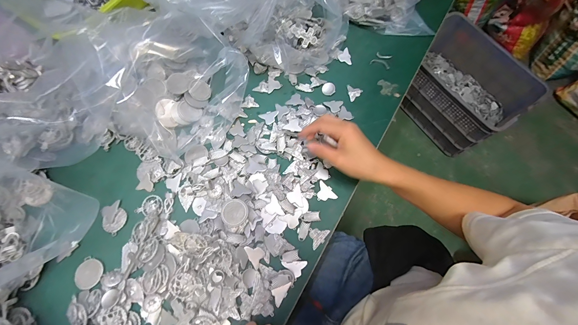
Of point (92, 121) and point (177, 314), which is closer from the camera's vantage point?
point (177, 314)

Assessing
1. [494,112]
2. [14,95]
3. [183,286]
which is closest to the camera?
[183,286]

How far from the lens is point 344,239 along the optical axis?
50.8cm

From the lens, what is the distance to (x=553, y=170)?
1.211 metres

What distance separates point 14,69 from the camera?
0.389 meters

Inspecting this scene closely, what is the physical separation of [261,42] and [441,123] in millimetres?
1005

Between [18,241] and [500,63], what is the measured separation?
5.234 ft

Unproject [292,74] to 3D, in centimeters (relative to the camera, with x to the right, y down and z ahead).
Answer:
(0.6, -16.7, 47.3)

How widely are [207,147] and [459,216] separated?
0.398 m

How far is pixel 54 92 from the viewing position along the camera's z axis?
0.394 m

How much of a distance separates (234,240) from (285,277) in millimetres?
89

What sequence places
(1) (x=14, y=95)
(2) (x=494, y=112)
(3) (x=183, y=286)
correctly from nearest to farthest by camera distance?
(3) (x=183, y=286) < (1) (x=14, y=95) < (2) (x=494, y=112)

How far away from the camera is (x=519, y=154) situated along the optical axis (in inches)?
48.62

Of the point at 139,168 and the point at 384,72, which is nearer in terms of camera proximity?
the point at 139,168

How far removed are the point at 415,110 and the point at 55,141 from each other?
1307 mm

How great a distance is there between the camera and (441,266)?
498 millimetres

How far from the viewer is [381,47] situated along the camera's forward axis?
0.492 meters

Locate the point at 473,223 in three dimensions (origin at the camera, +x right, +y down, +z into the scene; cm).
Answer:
(21.9, 7.2, 29.7)

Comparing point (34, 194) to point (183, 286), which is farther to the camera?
point (34, 194)

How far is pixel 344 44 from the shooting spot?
0.491 m

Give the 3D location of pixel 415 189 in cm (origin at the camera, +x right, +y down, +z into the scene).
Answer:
(17.1, 3.7, 33.9)

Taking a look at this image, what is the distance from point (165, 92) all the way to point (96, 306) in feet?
1.093

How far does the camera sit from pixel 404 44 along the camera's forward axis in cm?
49.2
